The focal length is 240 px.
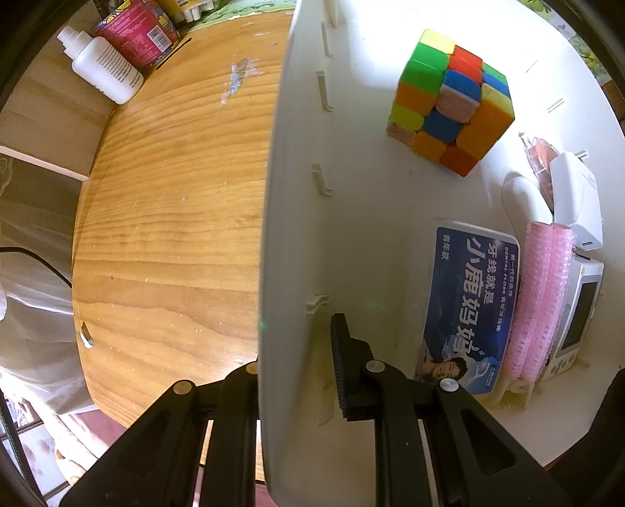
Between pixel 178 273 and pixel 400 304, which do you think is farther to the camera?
pixel 178 273

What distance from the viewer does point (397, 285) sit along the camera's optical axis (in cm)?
16.7

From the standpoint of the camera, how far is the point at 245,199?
7.71 inches

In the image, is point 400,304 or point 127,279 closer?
point 400,304

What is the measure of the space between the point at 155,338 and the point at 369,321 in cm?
20.7

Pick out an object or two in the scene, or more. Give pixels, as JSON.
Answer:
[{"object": "colour cube", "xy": [449, 101]}, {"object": "blue floss box", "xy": [469, 308]}]

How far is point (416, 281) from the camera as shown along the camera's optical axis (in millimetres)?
164

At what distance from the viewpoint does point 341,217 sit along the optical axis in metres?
0.173

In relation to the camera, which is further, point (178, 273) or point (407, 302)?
point (178, 273)

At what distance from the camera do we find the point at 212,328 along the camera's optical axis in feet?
0.634

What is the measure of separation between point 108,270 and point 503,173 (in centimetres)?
42.7

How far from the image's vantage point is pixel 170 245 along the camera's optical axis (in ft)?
0.656

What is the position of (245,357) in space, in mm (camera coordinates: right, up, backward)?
(-59, -83, -190)

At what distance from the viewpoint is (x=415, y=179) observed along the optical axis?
16.7 centimetres

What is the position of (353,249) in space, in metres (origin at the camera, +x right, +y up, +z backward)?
(0.028, 0.008, -0.171)

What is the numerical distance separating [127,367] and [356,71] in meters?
0.406

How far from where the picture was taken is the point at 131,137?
0.705ft

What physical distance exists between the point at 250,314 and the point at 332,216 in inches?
4.04
